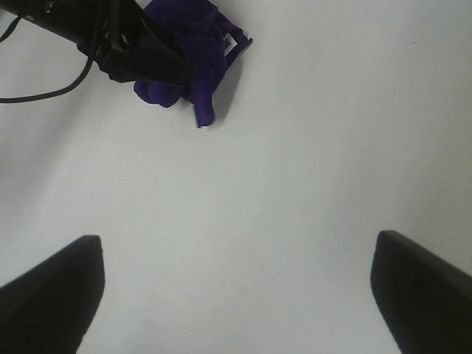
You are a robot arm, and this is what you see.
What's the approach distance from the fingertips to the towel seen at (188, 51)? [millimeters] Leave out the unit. 340
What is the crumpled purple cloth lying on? A pale, plain surface
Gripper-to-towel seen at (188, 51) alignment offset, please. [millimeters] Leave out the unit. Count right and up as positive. (-47, 42)
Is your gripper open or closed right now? My gripper is open.
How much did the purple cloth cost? I can't tell from the photo.
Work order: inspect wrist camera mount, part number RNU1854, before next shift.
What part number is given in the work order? The part number given is RNU1854.
